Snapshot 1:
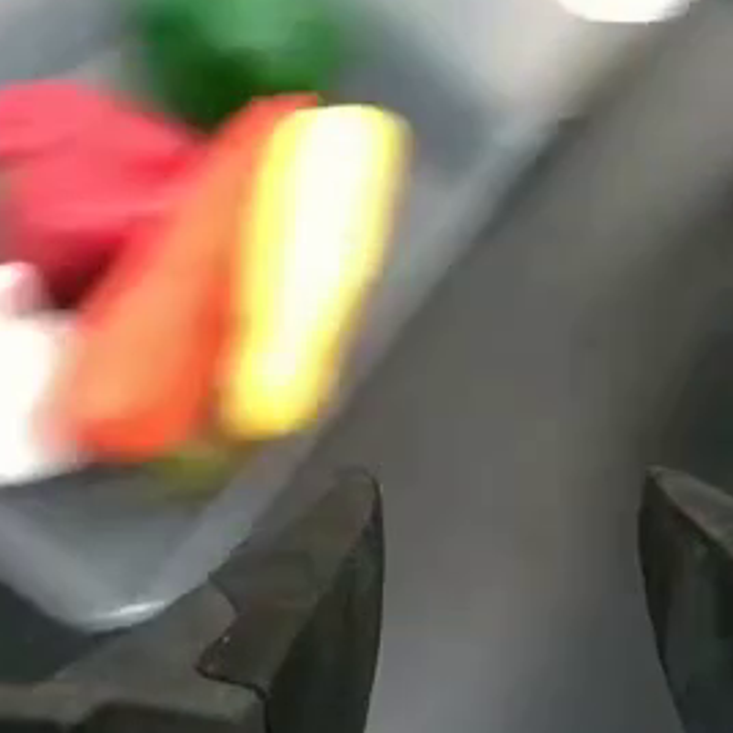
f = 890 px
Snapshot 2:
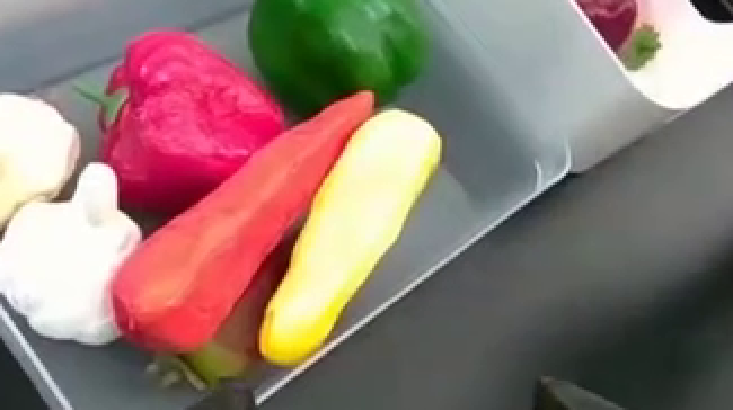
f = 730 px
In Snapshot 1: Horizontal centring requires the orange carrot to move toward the right.
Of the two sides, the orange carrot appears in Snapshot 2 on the left.
